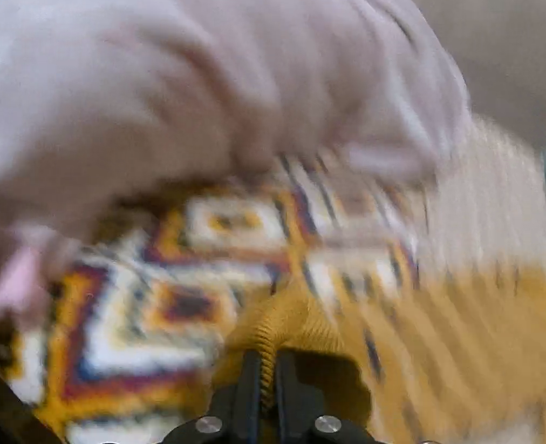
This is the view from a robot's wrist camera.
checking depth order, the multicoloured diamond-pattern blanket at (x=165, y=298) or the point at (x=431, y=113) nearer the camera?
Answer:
Of the multicoloured diamond-pattern blanket at (x=165, y=298) and the point at (x=431, y=113), the one in front from the camera's view is the multicoloured diamond-pattern blanket at (x=165, y=298).
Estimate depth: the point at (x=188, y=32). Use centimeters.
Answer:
The range from the camera to the point at (x=188, y=32) is 20.6 cm.
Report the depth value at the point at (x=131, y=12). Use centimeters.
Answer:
Relative to the camera, the point at (x=131, y=12) sits at a depth of 17.1 cm.
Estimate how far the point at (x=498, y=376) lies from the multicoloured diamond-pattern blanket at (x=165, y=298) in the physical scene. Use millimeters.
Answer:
The real-world distance between the multicoloured diamond-pattern blanket at (x=165, y=298) and the point at (x=498, y=376) is approximately 268 mm.
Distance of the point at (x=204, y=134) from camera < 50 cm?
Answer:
Yes
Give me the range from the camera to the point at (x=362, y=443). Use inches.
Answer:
From the lens, the point at (x=362, y=443) is about 2.5 in away.
